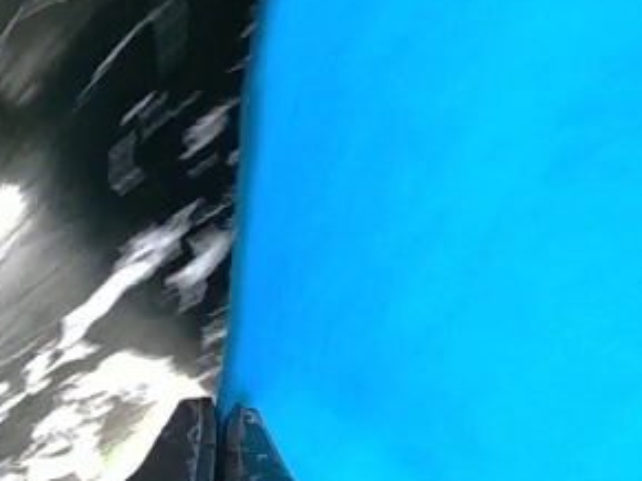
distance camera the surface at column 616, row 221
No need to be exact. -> 0.25 m from the camera.
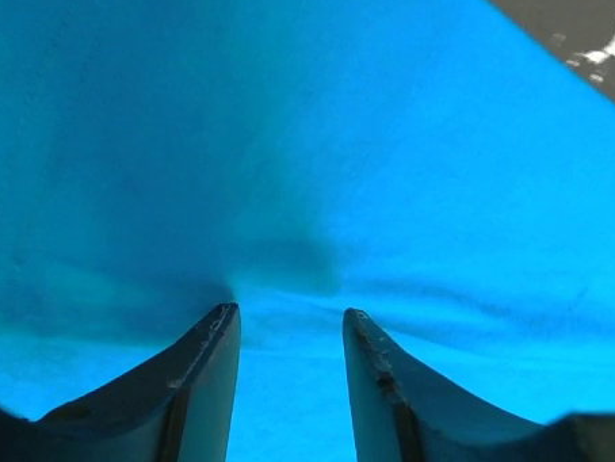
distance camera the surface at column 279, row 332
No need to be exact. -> 0.17 m from the camera.
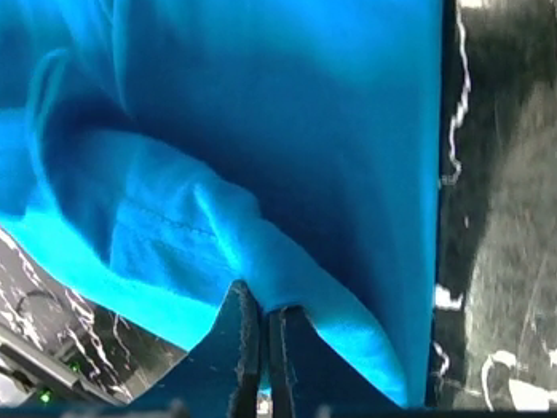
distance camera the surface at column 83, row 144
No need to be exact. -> 0.20 m from the camera.
